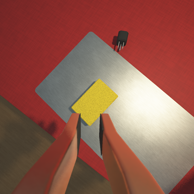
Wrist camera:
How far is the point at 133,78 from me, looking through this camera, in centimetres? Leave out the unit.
35.9
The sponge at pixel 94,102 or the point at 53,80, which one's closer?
sponge at pixel 94,102
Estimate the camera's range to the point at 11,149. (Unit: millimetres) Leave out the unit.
1303
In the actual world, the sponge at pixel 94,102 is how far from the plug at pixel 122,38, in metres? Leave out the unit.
0.188
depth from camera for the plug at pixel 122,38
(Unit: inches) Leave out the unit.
13.3
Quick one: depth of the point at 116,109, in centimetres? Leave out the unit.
35.4
